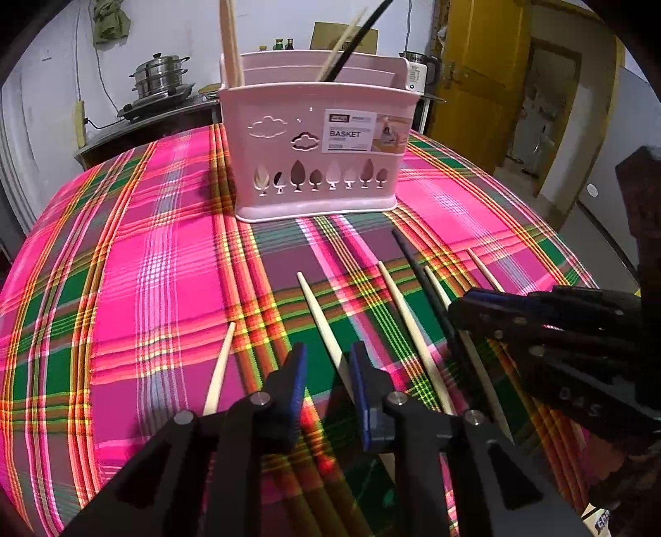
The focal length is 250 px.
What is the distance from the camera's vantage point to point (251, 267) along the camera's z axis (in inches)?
6.47

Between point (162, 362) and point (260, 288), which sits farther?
point (260, 288)

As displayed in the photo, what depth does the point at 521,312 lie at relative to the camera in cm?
10.2

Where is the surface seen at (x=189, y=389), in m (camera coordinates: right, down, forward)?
(-0.071, 0.054, 0.110)

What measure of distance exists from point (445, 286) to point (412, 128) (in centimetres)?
145.9

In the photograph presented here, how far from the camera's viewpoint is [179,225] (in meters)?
0.191

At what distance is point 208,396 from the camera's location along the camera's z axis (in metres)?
0.108

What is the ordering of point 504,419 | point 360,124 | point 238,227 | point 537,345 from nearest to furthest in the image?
point 537,345
point 504,419
point 360,124
point 238,227

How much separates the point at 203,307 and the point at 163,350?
37 mm

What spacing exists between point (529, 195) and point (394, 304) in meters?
3.122

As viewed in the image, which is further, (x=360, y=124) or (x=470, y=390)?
(x=360, y=124)

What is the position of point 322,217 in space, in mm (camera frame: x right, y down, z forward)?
(-3, -54, 205)

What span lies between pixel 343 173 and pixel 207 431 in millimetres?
187

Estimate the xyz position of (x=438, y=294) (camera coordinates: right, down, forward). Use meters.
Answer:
(0.075, 0.007, 0.159)

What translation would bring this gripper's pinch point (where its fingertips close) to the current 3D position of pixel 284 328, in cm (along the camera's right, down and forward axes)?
(-2.3, -1.0, 0.7)

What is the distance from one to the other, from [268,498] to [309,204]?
20.0 centimetres

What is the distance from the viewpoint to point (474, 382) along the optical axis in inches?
4.72

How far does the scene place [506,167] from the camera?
248.2 cm

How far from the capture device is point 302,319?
14.2 cm

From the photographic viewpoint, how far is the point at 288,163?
17.0 centimetres

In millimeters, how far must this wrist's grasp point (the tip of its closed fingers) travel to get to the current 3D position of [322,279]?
49

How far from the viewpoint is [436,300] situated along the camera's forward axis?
0.509 feet

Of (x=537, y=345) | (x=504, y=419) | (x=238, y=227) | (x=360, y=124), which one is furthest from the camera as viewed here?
(x=238, y=227)

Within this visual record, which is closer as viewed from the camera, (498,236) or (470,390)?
(470,390)

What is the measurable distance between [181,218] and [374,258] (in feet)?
0.557

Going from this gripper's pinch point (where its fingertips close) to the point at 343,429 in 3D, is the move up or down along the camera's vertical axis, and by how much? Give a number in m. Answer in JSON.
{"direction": "down", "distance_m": 0.033}

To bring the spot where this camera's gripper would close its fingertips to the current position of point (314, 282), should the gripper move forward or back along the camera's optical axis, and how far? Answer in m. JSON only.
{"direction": "forward", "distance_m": 0.029}
